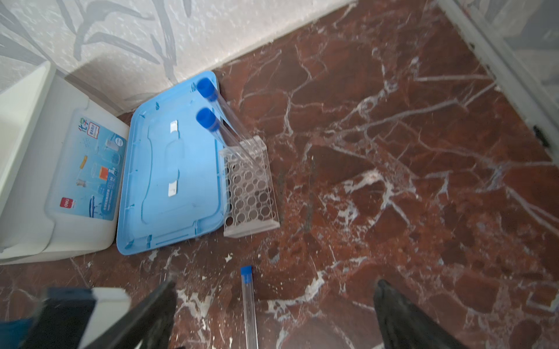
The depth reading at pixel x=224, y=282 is 30 cm.
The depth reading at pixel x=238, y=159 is 33 cm.
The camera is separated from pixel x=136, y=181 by 42 cm.
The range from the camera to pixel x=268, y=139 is 35 cm.
